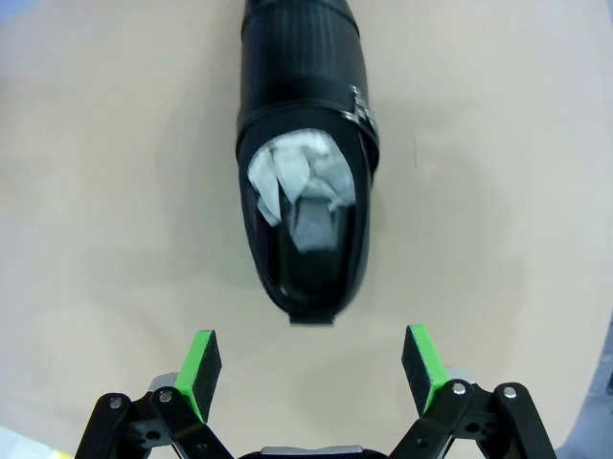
How far off is the point at [567, 66] from whoever took this picture? Reply in plain English. Answer: In camera coordinates, the point at [567, 66] has a depth of 9.0 inches.
What's the distance from my viewpoint to the point at [430, 371]? Reply in plain English. Answer: The point at [430, 371] has a depth from the camera of 3.9 inches.
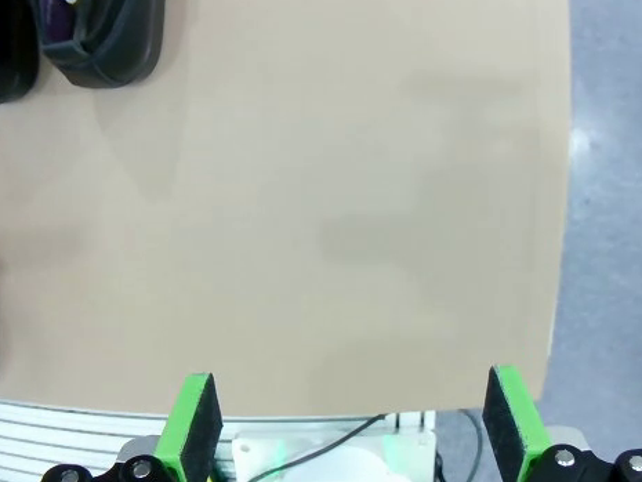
How far off is the point at [242, 214] from whoever took this picture? Reply in plain English. Answer: In camera coordinates, the point at [242, 214] has a depth of 14.5 inches.
What's the distance from my viewpoint to the point at [232, 473]? Reply in plain English. Answer: The point at [232, 473] has a depth from the camera of 22.2 inches.
